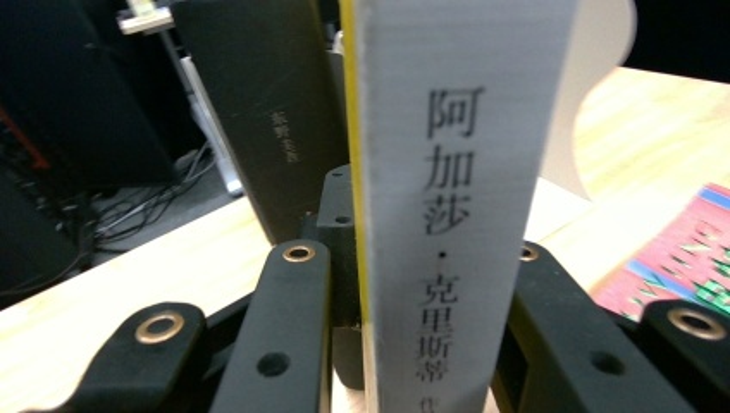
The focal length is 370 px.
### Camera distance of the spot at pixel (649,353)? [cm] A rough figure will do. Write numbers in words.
six centimetres

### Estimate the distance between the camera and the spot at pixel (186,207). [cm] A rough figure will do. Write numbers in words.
one hundred sixty-three centimetres

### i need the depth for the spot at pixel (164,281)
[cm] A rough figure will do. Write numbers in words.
thirty-three centimetres

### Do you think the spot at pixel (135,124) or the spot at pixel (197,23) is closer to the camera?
the spot at pixel (197,23)

